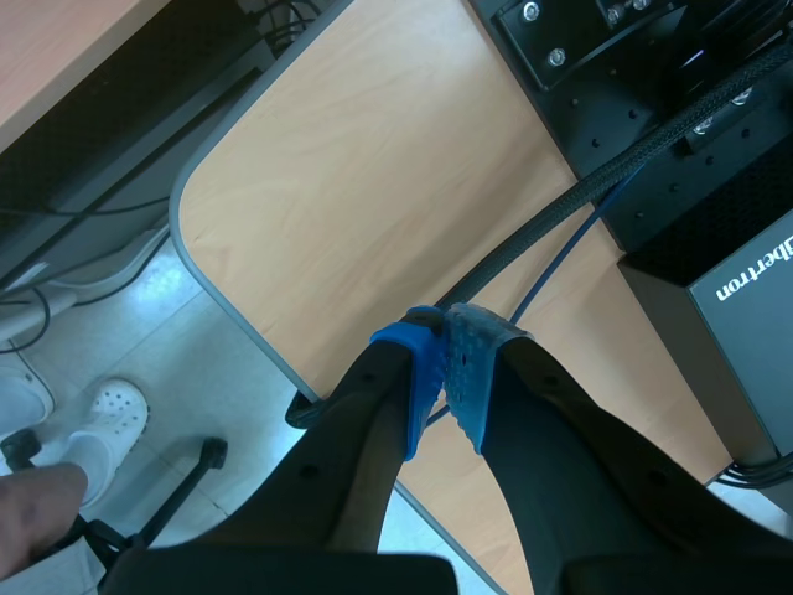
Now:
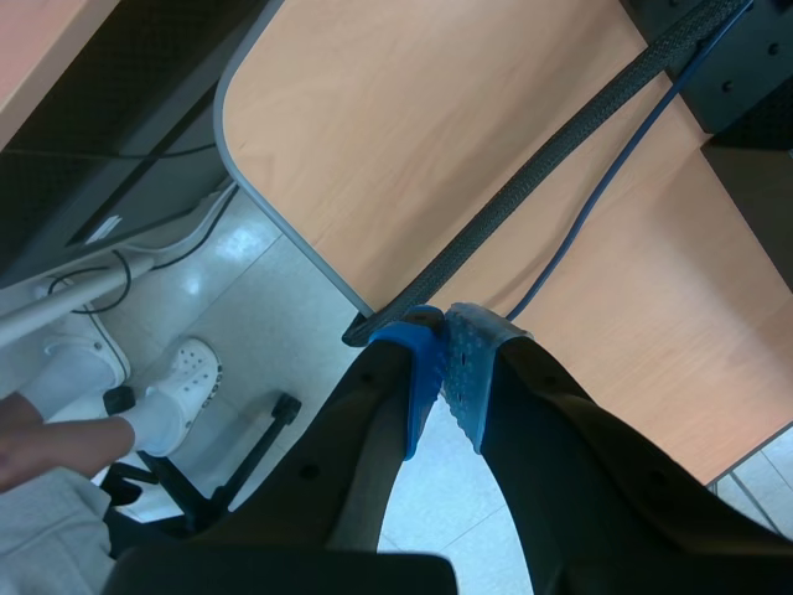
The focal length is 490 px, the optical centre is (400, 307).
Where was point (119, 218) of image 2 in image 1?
[46, 264]
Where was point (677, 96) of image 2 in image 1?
[598, 219]
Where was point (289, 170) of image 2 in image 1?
[243, 262]
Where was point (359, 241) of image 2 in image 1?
[309, 331]
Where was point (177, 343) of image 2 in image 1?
[98, 384]
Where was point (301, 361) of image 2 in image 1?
[232, 405]
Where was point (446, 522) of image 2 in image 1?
hidden
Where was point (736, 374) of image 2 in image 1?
hidden
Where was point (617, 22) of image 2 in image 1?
[550, 154]
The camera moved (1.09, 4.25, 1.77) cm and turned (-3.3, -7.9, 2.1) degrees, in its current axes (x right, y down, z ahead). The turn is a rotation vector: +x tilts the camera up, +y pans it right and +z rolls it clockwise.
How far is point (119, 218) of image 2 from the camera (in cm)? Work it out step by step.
Match in image 1: (46, 264)
Lens distortion: small
Without the rotation = (46, 264) rotated by (3.3, 7.9, -2.1) degrees = (137, 251)
Parallax in y = 251 - 218 = 33 px
Pixels from centre = 251 - 307 = -56 px
Depth = (focal length × move down - pixels from centre × move ahead) / parallax = (490 × 4.25 - (-56) × 1.77) / 33 = (2082.5 - (-99.12)) / 33 = 2181.62 / 33 = 66.1 cm
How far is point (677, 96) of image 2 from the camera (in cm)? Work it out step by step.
Match in image 1: (598, 219)
Lens distortion: small
Without the rotation = (598, 219) rotated by (3.3, 7.9, -2.1) degrees = (681, 173)
Parallax in y = 173 - 96 = 77 px
Pixels from centre = 173 - 307 = -134 px
Depth = (focal length × move down - pixels from centre × move ahead) / parallax = (490 × 4.25 - (-134) × 1.77) / 77 = (2082.5 - (-237.18)) / 77 = 2319.68 / 77 = 30.1 cm
